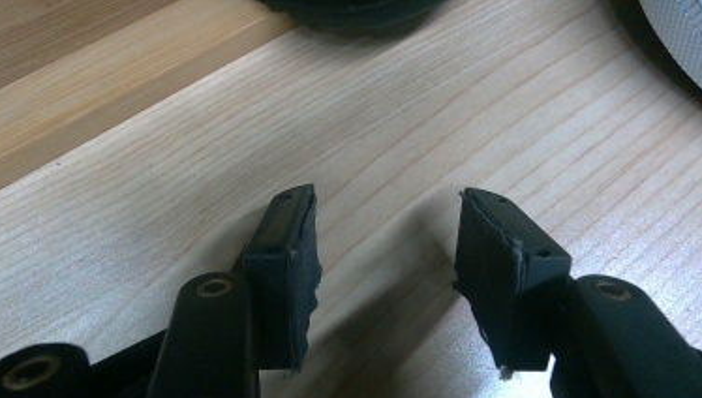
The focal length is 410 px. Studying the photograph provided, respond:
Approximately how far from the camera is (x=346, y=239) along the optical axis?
11.4 centimetres

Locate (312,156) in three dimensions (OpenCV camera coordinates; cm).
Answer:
(-1.1, -1.3, 12.2)

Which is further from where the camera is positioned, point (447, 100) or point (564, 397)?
point (447, 100)

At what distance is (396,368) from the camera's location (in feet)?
0.337

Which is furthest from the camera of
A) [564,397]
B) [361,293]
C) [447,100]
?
[447,100]

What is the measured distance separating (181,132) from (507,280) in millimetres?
100

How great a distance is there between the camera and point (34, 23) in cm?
12.5

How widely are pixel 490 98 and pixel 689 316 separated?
83 millimetres

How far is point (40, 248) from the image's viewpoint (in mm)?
109

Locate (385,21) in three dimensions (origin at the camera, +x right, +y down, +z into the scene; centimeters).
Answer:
(0.9, -4.7, 11.0)

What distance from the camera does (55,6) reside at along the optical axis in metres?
0.128

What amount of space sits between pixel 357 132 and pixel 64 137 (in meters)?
0.083

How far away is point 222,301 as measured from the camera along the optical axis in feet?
0.216

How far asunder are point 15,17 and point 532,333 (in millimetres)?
166

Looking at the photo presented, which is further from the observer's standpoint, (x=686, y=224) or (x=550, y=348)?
(x=686, y=224)

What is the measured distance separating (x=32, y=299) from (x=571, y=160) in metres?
0.156

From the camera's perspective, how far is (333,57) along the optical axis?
0.438 feet

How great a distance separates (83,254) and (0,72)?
0.199 ft

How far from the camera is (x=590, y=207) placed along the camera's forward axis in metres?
0.119

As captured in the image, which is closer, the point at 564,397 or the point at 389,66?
the point at 564,397

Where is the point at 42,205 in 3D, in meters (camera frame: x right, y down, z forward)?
(-0.087, 0.002, 0.113)

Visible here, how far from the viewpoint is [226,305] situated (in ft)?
0.213

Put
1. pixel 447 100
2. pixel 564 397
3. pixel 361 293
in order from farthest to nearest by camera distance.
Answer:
1. pixel 447 100
2. pixel 361 293
3. pixel 564 397
